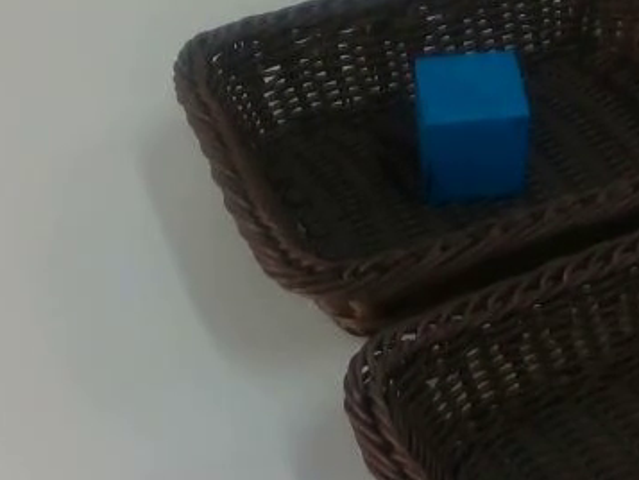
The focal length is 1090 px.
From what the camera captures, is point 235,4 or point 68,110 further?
point 235,4

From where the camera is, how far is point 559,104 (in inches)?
23.29

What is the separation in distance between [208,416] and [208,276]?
83mm

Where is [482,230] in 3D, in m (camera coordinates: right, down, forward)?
(0.068, -0.004, 0.455)

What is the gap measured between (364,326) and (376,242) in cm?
5.4

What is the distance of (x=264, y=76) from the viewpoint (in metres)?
0.570

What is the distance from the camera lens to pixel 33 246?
1.840ft

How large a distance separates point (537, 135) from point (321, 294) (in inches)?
7.65

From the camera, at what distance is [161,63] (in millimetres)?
662

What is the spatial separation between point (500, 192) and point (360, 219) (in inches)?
2.76

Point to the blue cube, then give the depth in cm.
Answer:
(471, 126), 50.6 cm

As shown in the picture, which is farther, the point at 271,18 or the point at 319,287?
the point at 271,18

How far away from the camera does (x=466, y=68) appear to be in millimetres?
529

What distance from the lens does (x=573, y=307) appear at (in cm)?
44.7

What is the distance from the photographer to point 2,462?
47.1 centimetres

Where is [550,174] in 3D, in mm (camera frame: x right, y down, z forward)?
(117, -33, 553)

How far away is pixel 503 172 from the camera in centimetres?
52.8

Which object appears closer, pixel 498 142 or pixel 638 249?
pixel 638 249
